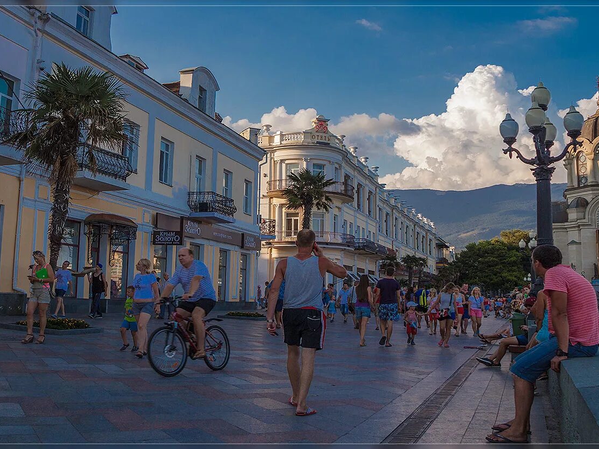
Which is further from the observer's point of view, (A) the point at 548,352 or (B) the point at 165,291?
(B) the point at 165,291

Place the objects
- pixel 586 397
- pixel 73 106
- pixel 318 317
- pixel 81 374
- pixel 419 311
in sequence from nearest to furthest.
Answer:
pixel 586 397
pixel 318 317
pixel 81 374
pixel 73 106
pixel 419 311

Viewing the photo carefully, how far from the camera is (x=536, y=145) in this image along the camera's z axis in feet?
41.5

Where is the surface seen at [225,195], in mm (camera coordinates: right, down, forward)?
(-4081, -1607, 31706)

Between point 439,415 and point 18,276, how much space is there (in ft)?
50.2

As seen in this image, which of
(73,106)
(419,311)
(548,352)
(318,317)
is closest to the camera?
(548,352)

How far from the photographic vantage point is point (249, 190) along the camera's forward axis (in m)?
34.7

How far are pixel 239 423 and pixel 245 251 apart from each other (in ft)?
94.1

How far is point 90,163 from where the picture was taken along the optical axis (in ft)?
48.1

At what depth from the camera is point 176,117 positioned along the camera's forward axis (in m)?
26.8

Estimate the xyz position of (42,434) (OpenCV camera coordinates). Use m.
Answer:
(-2.07, 1.69, 4.63)

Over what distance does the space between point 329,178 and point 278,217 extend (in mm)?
5540

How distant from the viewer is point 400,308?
116ft

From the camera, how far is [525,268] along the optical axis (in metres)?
29.1

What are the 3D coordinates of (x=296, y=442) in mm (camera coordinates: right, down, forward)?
(-22, 1787, 4677)

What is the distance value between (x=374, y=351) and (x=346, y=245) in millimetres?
35849

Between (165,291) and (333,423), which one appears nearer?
(333,423)

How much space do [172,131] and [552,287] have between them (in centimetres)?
2362

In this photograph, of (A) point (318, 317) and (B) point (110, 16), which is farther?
(B) point (110, 16)

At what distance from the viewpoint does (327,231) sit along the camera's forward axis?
47.9 metres

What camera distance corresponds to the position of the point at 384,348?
530 inches

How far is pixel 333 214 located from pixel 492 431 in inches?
1712

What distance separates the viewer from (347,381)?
810 centimetres
